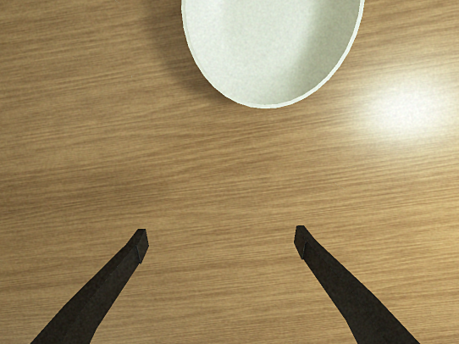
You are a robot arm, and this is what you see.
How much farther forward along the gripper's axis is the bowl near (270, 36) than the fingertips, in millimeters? Roughly 97 mm
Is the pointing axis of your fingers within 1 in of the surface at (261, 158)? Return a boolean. False
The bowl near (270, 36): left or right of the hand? Right
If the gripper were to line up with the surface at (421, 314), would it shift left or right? Right
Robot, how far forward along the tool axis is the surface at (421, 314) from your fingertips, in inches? Roughly 3.5 in
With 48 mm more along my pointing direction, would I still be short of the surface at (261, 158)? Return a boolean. True
